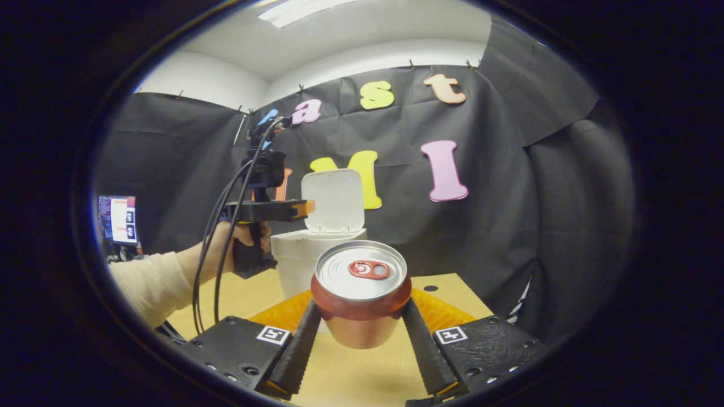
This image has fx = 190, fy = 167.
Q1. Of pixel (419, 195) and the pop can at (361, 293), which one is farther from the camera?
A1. Pixel (419, 195).

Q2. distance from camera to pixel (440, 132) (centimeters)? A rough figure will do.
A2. About 69 cm.

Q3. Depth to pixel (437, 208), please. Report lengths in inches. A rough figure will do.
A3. About 27 in.

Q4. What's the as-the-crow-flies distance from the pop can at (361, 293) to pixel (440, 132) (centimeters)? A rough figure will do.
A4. About 82 cm.

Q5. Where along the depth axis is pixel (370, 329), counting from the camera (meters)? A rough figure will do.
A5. About 0.09 m.

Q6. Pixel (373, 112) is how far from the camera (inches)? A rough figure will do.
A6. About 32 in.

